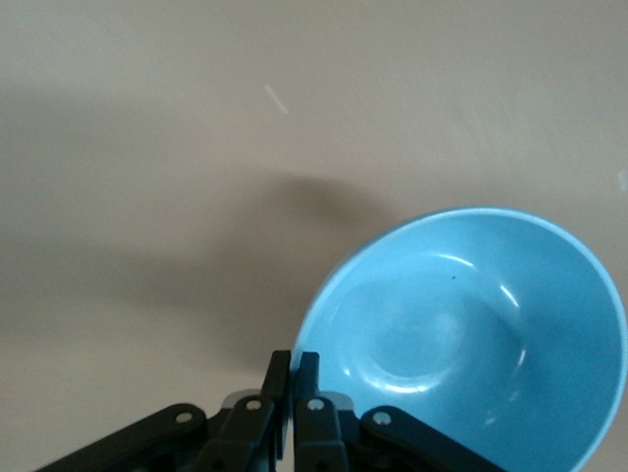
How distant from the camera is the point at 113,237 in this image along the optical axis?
0.23m

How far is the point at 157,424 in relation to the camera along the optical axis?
0.351ft

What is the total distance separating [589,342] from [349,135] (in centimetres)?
15.4

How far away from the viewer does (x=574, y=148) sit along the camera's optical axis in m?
0.24

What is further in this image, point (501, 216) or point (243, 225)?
point (243, 225)

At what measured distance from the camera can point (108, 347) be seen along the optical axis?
250 mm

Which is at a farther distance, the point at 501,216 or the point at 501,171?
the point at 501,171

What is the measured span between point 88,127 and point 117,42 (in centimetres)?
4.6

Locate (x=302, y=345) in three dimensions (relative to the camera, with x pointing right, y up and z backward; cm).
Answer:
(-0.4, -4.1, -14.8)

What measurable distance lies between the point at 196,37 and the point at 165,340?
0.18 metres

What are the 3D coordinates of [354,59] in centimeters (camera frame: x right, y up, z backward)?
(2.2, 9.6, -21.7)

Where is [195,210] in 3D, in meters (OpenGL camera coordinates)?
(-0.069, 0.015, -0.231)

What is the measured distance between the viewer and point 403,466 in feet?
0.32

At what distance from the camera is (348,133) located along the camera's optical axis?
22.8 cm

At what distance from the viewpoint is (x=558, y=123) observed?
0.784ft

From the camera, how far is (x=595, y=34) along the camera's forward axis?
0.23 metres

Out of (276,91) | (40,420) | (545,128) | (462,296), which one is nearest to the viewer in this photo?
(462,296)

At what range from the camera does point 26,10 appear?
196 millimetres

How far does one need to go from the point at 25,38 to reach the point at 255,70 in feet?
0.37

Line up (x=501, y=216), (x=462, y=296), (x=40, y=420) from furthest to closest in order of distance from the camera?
(x=40, y=420)
(x=462, y=296)
(x=501, y=216)

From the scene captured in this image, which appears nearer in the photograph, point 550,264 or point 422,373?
point 550,264

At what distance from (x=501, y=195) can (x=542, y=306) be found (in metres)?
0.09

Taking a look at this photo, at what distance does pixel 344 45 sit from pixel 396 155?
0.07 meters
